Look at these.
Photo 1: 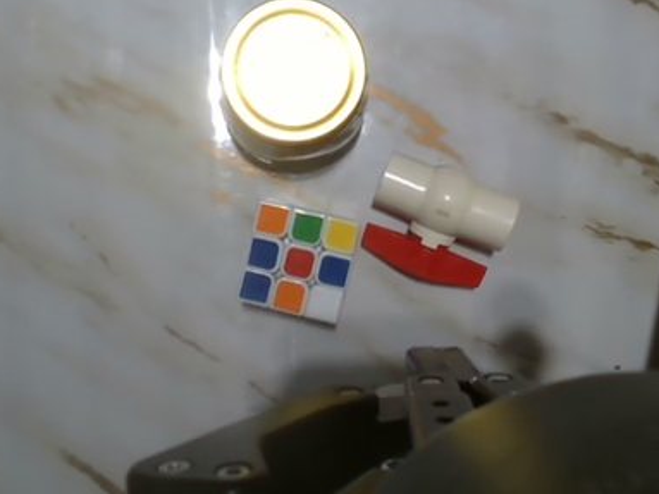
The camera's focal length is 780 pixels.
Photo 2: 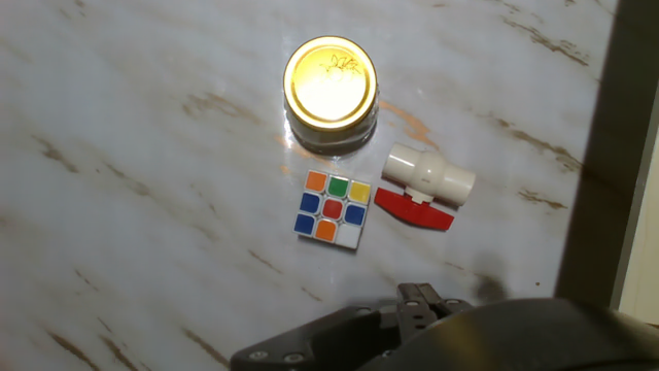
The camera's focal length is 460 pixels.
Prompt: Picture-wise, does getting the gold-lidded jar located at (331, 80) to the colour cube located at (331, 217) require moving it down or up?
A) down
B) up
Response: A

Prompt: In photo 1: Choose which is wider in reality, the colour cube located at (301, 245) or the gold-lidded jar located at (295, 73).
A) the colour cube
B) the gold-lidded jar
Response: B

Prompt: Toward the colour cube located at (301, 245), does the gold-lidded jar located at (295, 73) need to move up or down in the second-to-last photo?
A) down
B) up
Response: A

